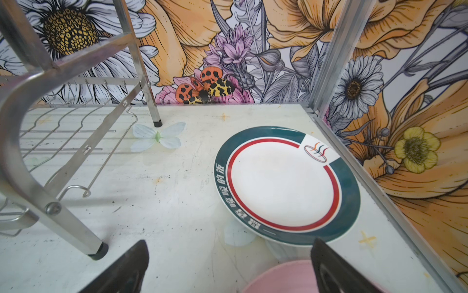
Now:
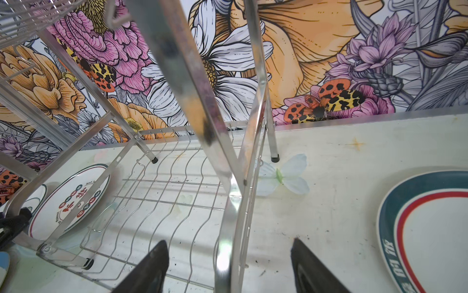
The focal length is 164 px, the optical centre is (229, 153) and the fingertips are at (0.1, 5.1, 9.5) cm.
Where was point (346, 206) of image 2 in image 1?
[205, 153]
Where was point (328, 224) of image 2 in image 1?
[188, 166]
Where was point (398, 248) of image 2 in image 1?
[226, 171]
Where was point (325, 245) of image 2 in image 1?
[181, 179]
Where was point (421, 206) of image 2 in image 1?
[250, 147]
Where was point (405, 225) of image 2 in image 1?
[236, 158]
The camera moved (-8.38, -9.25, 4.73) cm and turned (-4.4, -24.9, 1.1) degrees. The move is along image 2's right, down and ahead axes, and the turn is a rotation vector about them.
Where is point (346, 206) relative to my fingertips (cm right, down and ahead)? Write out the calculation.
In image 1: (205, 153)
Lens distortion: small
Without the rotation = (205, 153) rotated by (4.4, 24.9, -1.1) degrees = (278, 140)
Parallax in x = 278 - 346 = -68 px
Pixels from centre = 278 - 229 = 49 px
Depth = (focal length * move right - pixels from centre * move ahead) / parallax = (164 * (-8.38) - 49 * 4.73) / (-68) = (-1374.32 - 231.77) / (-68) = -1606.09 / (-68) = 23.6 cm
Right of the camera: about 16.8 cm
Down from the camera: about 7.1 cm
Offset = (right, down, depth) - fingertips = (16.8, 7.1, 23.6) - (0.1, 5.1, 9.5) = (16.7, 2.0, 14.1) cm
Between the fingers? no
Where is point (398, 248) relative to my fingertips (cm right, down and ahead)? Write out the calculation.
In image 1: (226, 171)
Lens distortion: small
Without the rotation = (226, 171) rotated by (4.4, 24.9, -1.1) degrees = (302, 159)
Parallax in x = 302 - 398 = -96 px
Pixels from centre = 302 - 229 = 73 px
Depth = (focal length * move right - pixels from centre * move ahead) / parallax = (164 * (-8.38) - 73 * 4.73) / (-96) = (-1374.32 - 345.29) / (-96) = -1719.61 / (-96) = 17.9 cm
Right of the camera: about 18.5 cm
Down from the camera: about 9.7 cm
Offset = (right, down, depth) - fingertips = (18.5, 9.7, 17.9) - (0.1, 5.1, 9.5) = (18.4, 4.6, 8.4) cm
Between the fingers? no
